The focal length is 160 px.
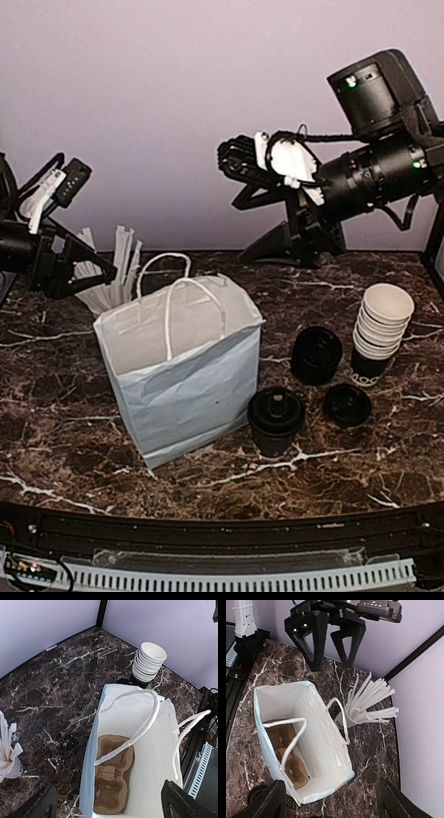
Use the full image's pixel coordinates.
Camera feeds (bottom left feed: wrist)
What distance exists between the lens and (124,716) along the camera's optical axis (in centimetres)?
35.4

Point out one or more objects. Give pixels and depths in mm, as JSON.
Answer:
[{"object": "brown cardboard carrier", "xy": [110, 781], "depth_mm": 371}]

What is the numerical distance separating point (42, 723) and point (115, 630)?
2.359 feet

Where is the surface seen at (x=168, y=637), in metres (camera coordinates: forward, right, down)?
(0.712, 0.311, -0.368)

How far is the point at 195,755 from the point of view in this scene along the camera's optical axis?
50.4cm

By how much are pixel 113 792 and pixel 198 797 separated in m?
0.314

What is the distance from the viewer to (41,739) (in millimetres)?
432

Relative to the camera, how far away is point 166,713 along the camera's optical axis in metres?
0.263

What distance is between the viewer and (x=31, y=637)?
54.9 cm

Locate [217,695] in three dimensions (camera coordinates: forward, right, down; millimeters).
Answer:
(492, 414, -53)

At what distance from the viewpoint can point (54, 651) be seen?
0.647 m

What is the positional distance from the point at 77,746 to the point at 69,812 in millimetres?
193

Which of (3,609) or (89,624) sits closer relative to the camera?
(3,609)

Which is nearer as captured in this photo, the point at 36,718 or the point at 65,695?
the point at 36,718

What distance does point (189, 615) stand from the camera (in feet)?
1.857

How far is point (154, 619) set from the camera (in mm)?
691

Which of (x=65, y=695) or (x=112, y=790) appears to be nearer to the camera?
(x=112, y=790)

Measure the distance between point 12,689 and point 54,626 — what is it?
351 mm
